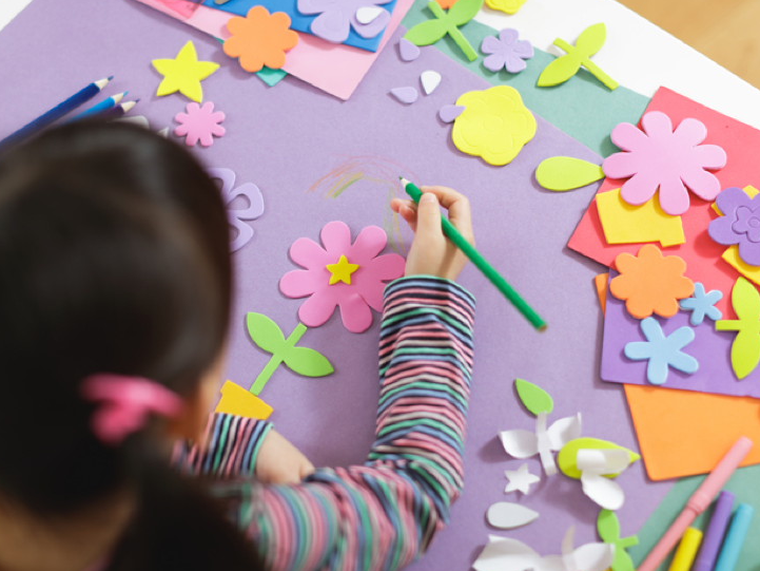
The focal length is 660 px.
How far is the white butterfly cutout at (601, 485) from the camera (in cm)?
53.3
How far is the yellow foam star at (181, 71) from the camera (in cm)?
68.1
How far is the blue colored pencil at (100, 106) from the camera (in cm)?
66.2
